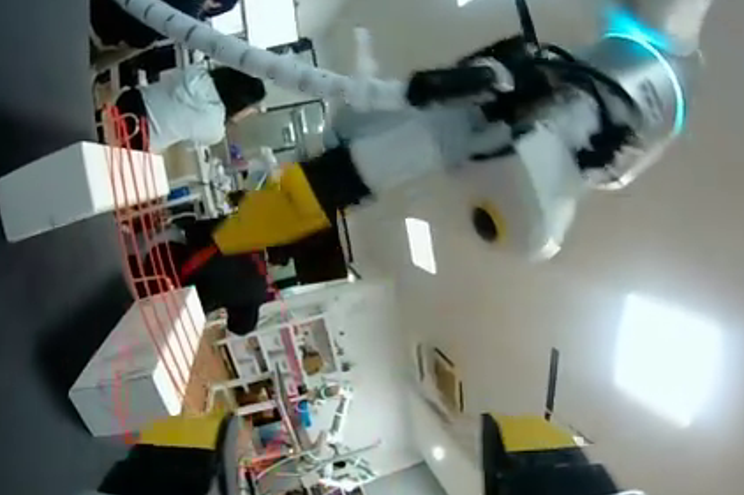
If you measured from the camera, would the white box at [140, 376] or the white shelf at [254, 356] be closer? the white box
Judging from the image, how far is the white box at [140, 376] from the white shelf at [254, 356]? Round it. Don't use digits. four hundred eighty-one centimetres
